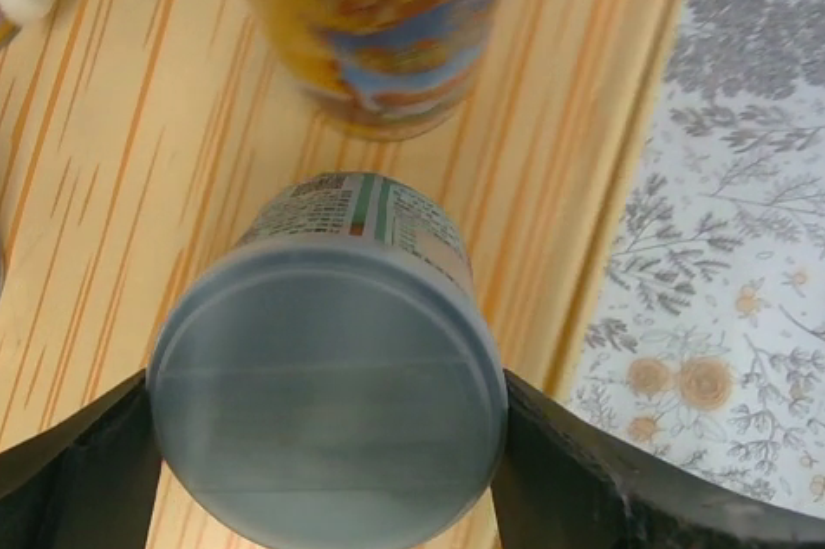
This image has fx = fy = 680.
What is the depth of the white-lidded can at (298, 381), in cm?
11.7
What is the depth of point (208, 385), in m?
0.113
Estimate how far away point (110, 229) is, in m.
0.239
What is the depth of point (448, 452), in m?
0.113
